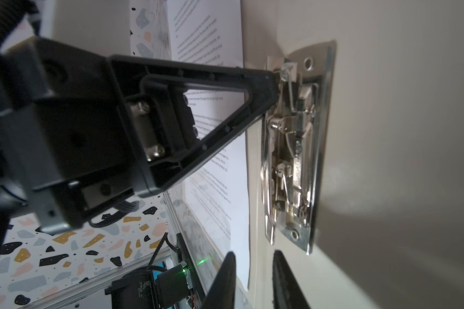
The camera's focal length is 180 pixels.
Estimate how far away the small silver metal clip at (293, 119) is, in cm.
9.5
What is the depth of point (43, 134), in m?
0.066
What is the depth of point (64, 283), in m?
0.570
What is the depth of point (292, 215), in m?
0.107
